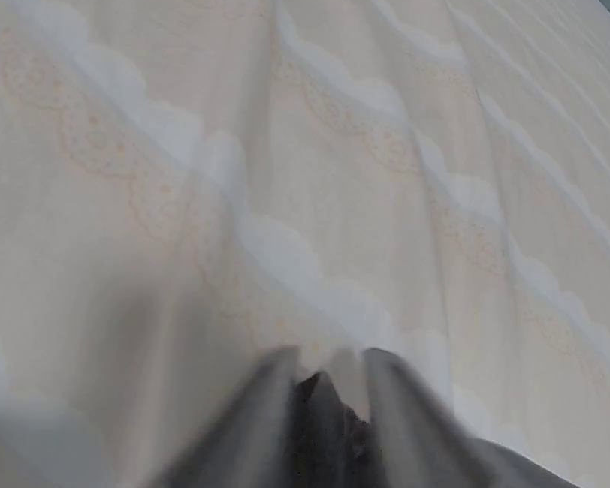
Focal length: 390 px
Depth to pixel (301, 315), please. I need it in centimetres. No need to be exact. around 11 cm
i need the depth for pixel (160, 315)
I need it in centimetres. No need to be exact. around 9 cm
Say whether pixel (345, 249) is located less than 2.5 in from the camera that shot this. no
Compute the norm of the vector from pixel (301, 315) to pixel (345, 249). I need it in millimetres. around 26 mm
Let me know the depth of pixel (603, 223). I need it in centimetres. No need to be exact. around 21 cm
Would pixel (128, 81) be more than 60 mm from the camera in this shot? yes
